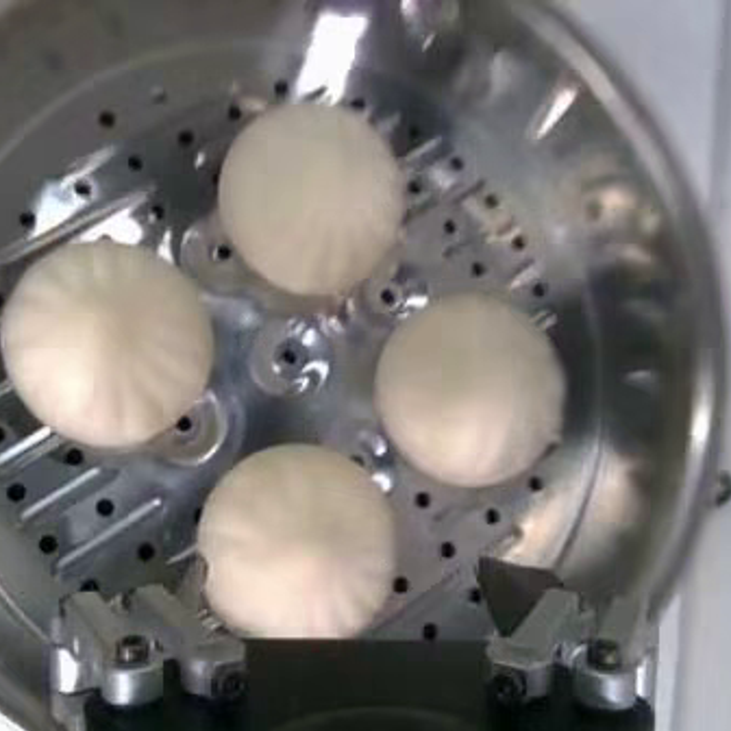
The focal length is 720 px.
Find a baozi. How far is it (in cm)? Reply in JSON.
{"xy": [301, 540], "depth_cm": 24.4}
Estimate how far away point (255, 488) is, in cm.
25.2
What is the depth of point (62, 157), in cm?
29.1
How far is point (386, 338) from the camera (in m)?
0.306
